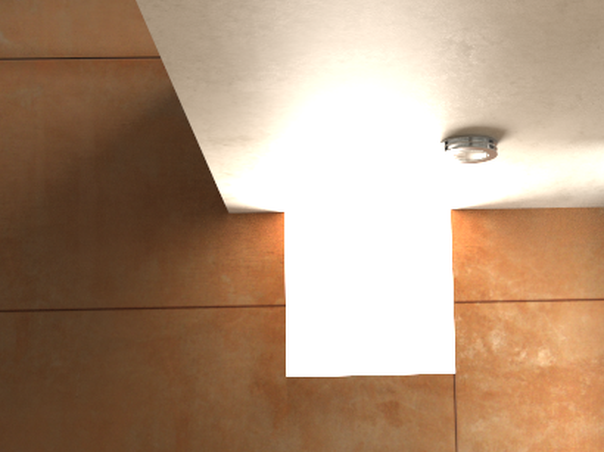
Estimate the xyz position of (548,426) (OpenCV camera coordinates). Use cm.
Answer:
(87, 71, 454)

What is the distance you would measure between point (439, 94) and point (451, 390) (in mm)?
1414

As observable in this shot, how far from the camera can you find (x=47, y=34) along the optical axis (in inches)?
200

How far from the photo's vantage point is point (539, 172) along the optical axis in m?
4.28

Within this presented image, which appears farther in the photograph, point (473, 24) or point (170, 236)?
point (170, 236)

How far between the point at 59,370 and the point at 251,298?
718 millimetres

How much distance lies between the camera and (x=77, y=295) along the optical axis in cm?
474

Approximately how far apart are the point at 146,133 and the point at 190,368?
0.88 metres

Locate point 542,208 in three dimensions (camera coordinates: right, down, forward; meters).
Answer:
(0.88, -0.07, 4.73)

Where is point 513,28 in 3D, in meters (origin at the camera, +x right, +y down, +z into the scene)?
(0.50, -0.46, 3.09)

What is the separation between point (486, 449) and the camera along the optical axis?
14.9 ft

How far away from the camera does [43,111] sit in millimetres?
4904

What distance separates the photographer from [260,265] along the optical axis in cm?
473

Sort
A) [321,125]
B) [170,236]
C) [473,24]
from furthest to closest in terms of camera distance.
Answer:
[170,236] → [321,125] → [473,24]

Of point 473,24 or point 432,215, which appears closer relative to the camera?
point 473,24

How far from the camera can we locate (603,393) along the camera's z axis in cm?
456

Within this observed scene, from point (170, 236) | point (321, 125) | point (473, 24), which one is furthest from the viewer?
point (170, 236)

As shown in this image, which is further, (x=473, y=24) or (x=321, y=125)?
(x=321, y=125)

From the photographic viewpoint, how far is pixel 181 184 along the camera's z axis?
190 inches

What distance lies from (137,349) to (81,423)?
32 cm

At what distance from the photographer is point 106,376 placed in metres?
4.67

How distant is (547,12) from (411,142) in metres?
1.01

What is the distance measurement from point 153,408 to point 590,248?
166cm
